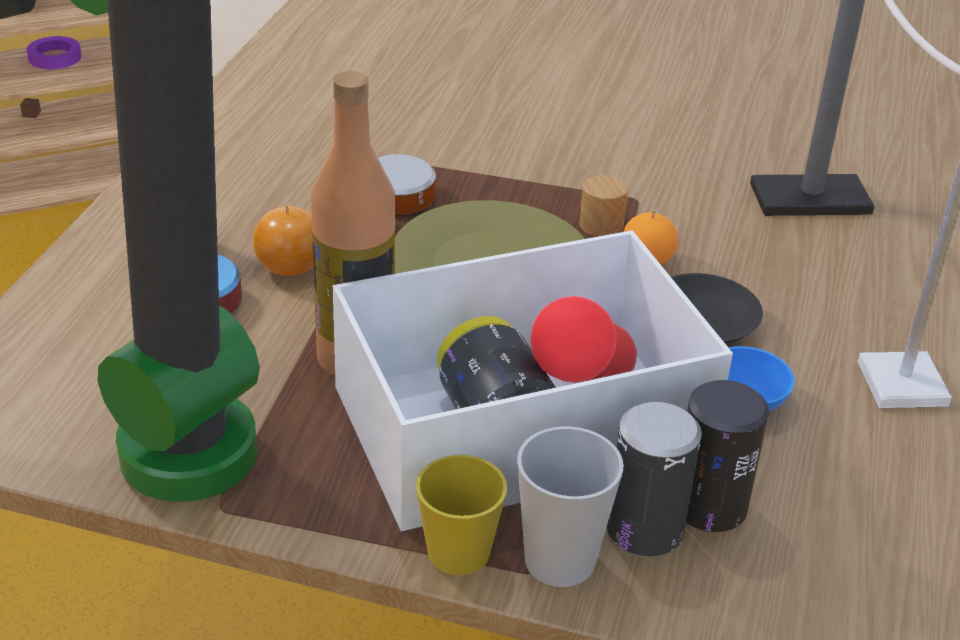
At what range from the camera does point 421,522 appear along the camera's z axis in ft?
3.93

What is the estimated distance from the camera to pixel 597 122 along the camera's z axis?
5.830 ft

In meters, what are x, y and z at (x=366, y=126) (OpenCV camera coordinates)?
(-0.099, -0.168, 1.222)

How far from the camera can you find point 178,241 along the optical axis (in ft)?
3.51

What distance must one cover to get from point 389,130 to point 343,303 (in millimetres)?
538

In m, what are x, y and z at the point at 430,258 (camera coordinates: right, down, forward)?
(-0.053, -0.066, 1.511)

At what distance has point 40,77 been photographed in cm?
306.6

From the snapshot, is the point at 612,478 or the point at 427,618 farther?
the point at 427,618

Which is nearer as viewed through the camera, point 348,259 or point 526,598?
point 526,598

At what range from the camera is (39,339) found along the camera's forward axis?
1.39 meters

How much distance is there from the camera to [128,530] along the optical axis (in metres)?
1.20

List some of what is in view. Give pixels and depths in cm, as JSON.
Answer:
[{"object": "bottle", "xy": [349, 210], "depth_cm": 124.0}, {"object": "cup", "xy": [562, 520], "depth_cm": 109.3}]

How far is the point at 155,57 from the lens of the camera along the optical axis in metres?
0.97

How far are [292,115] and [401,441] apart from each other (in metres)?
0.74

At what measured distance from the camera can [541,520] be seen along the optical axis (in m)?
1.10

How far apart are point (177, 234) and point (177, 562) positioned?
4.578 feet

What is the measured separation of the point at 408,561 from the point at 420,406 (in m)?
0.19

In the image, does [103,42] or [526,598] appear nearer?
[526,598]
